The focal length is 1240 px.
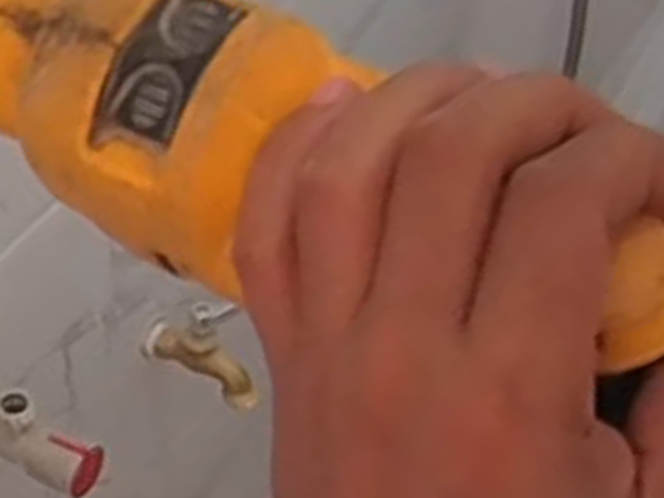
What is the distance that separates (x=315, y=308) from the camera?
24.7cm

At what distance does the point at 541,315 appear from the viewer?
21.8 centimetres

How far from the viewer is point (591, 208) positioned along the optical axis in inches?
8.71

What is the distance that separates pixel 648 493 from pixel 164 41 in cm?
13.9

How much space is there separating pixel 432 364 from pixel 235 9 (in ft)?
0.32

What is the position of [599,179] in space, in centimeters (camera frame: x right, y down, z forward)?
(4.8, -1.2, 22.4)

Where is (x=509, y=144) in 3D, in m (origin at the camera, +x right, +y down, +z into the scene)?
(0.033, -0.019, 0.231)

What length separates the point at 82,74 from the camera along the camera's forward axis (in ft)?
0.89

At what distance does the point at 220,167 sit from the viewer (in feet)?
0.87

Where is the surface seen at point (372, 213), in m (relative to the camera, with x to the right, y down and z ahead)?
(0.008, -0.006, 0.237)

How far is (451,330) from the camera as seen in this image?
22.7 centimetres

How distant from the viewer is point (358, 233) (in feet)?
0.78

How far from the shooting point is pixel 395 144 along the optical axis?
236 millimetres

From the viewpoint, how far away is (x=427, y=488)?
226 millimetres
